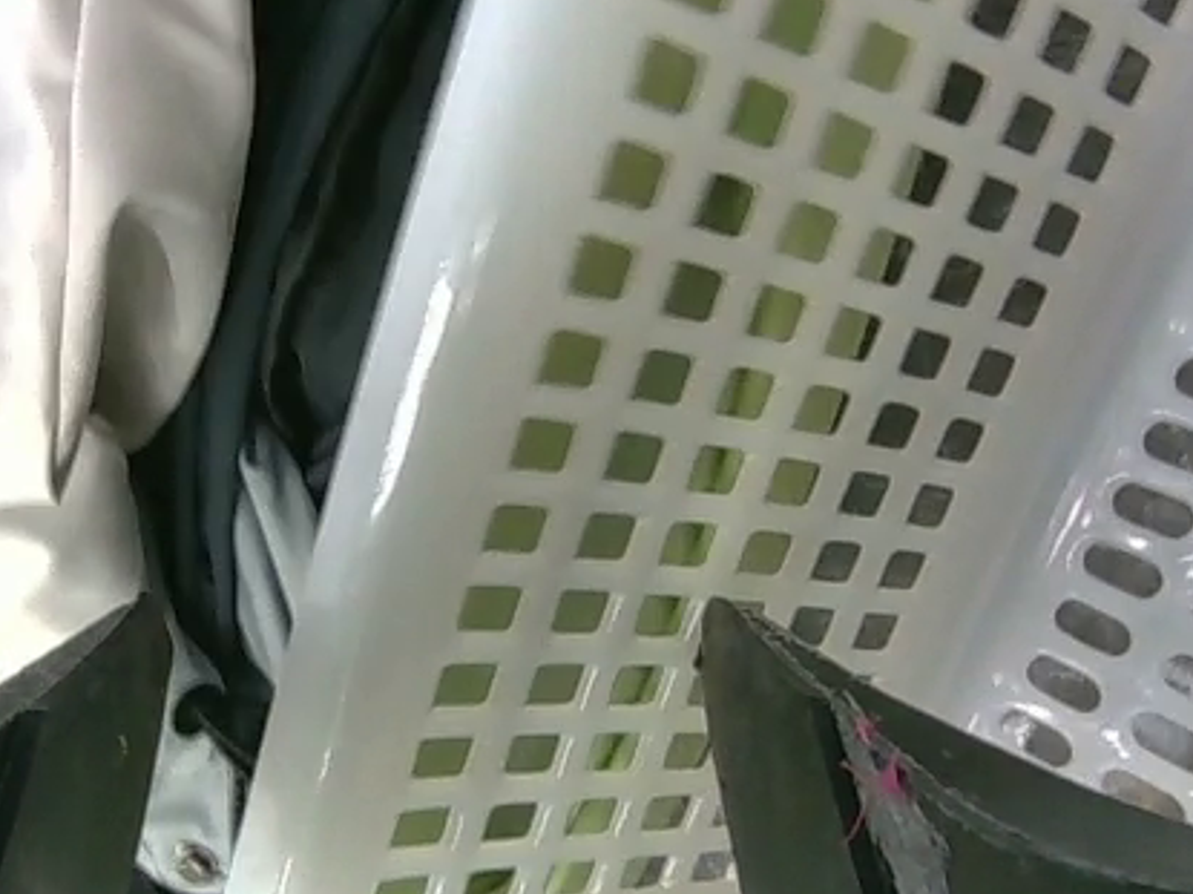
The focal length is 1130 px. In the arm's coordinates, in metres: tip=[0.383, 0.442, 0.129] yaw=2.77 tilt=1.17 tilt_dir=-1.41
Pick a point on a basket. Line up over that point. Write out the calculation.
Basket: at (883, 277)
Where the gripper would land: (431, 631)
Gap right in the picture ≈ 0.044 m
Gap up in the picture ≈ 0.045 m
Picture right, in the arm's axes = (cos(yaw), sin(yaw)) = (cos(2.77), sin(2.77)) = (-0.932, 0.363)
Picture up, in the arm's axes = (-sin(yaw), cos(yaw)) = (-0.363, -0.932)
Move = gap right * picture right + gap up * picture up = 0.044 * (-0.932, 0.363) + 0.045 * (-0.363, -0.932) = (-0.057, -0.026) m
Target = tip + move = (0.383, 0.442) + (-0.057, -0.026) = (0.326, 0.416) m
Length of the move = sqrt((-0.057)^2 + (-0.026)^2) = 0.063 m
Lined up already (within 0.02 m)? 0.063 >= 0.02, so no
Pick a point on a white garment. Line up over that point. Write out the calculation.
White garment: at (38, 38)
Where the gripper would land: (431, 631)
Gap right in the picture ≈ -0.037 m
Gap up in the picture ≈ 0.081 m
Picture right, in the arm's axes = (cos(yaw), sin(yaw)) = (cos(2.77), sin(2.77)) = (-0.932, 0.363)
Picture up, in the arm's axes = (-sin(yaw), cos(yaw)) = (-0.363, -0.932)
Move = gap right * picture right + gap up * picture up = -0.037 * (-0.932, 0.363) + 0.081 * (-0.363, -0.932) = (0.005, -0.089) m
Target = tip + move = (0.383, 0.442) + (0.005, -0.089) = (0.388, 0.353) m
Length of the move = sqrt(0.005^2 + (-0.089)^2) = 0.089 m
Lined up already (within 0.02 m)? 0.089 >= 0.02, so no
